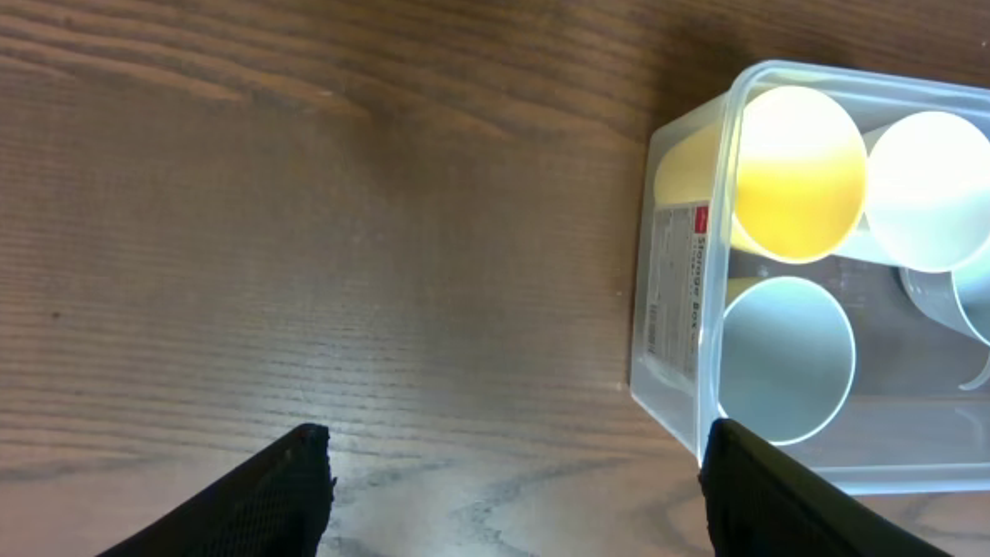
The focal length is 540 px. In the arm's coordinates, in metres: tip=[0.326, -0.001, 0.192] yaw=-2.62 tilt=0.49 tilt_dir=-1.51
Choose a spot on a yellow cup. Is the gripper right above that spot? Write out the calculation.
Yellow cup: pixel (804, 155)
Where the gripper would land: (421, 318)
Gap right in the picture ≈ 0.170 m
Gap up in the picture ≈ 0.083 m
Picture right, in the arm's axes = (cos(yaw), sin(yaw)) = (cos(-2.62), sin(-2.62)) = (-0.867, -0.498)
Picture up, in the arm's axes = (-sin(yaw), cos(yaw)) = (0.498, -0.867)
Move = gap right × picture right + gap up × picture up = 0.170 × (-0.867, -0.498) + 0.083 × (0.498, -0.867) = (-0.106, -0.157) m
New position = tip + move = (0.326, -0.001) + (-0.106, -0.157) = (0.220, -0.158) m
Length of the move = √((-0.106)² + (-0.157)²) = 0.189 m
Lined up (within 0.02 m)? 0.189 ≥ 0.02, so no
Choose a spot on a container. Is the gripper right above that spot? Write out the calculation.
Container: pixel (929, 432)
Where the gripper would land: (421, 318)
Gap right in the picture ≈ 0.319 m
Gap up in the picture ≈ -0.075 m
Picture right, in the arm's axes = (cos(yaw), sin(yaw)) = (cos(-2.62), sin(-2.62)) = (-0.867, -0.498)
Picture up, in the arm's axes = (-sin(yaw), cos(yaw)) = (0.498, -0.867)
Move = gap right × picture right + gap up × picture up = 0.319 × (-0.867, -0.498) + (-0.075) × (0.498, -0.867) = (-0.314, -0.094) m
New position = tip + move = (0.326, -0.001) + (-0.314, -0.094) = (0.012, -0.095) m
Length of the move = √((-0.314)² + (-0.094)²) = 0.328 m
Lined up (within 0.02 m)? 0.328 ≥ 0.02, so no
